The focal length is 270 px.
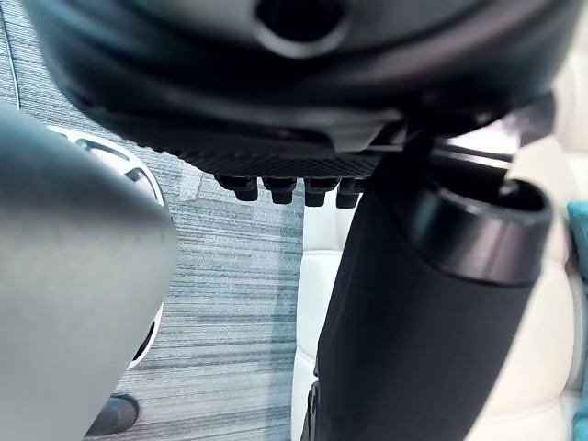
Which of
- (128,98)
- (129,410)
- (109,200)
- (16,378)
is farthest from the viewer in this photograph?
(129,410)

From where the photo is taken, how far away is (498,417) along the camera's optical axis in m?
0.318

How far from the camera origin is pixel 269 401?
60.5 centimetres

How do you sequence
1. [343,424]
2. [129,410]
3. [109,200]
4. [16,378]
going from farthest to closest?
1. [129,410]
2. [109,200]
3. [16,378]
4. [343,424]

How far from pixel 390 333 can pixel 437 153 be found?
35 mm

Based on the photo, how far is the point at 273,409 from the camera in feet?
1.995

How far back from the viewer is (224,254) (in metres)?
0.588

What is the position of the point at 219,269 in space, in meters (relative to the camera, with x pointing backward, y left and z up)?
(-0.582, 0.184, -0.074)

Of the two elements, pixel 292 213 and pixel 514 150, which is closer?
pixel 514 150

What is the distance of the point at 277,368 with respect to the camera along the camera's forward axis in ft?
2.021

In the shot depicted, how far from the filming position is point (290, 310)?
0.636m

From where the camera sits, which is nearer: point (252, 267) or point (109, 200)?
point (109, 200)

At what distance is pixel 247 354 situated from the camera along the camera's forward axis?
59.3 centimetres

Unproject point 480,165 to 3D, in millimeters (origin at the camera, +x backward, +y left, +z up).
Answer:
(-49, -31, 12)

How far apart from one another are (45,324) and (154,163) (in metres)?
0.516

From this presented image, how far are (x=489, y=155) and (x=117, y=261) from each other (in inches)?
6.18

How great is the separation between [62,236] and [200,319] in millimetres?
497

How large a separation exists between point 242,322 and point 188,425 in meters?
0.216

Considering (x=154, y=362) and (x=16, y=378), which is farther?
(x=154, y=362)

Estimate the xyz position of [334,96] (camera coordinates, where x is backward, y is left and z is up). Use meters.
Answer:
(-0.044, -0.005, 0.022)

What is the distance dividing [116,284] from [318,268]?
37.0 centimetres

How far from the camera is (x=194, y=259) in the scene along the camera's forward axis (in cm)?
56.5

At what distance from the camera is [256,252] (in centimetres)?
61.5
